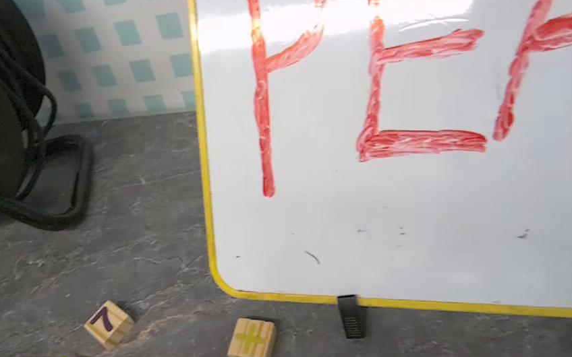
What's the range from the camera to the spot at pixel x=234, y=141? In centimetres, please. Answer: 33.1
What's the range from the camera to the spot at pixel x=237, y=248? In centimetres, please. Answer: 34.3
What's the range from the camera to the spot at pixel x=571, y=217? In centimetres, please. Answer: 30.2
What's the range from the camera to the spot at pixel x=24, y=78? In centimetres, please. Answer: 46.1
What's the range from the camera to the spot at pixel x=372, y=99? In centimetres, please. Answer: 31.1
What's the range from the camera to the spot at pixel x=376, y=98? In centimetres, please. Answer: 31.1
